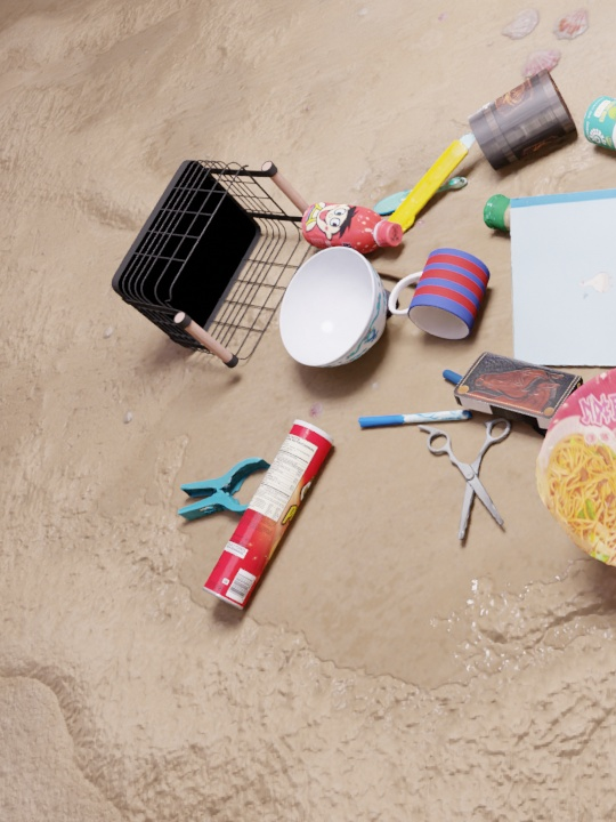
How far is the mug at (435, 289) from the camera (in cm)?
119.3
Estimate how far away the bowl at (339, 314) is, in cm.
123.9
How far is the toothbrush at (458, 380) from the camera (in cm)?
111.9
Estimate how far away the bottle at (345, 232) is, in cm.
132.6
